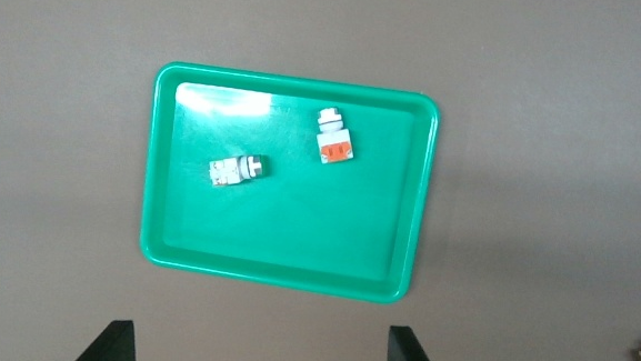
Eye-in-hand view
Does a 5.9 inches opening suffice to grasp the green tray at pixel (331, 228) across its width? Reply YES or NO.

NO

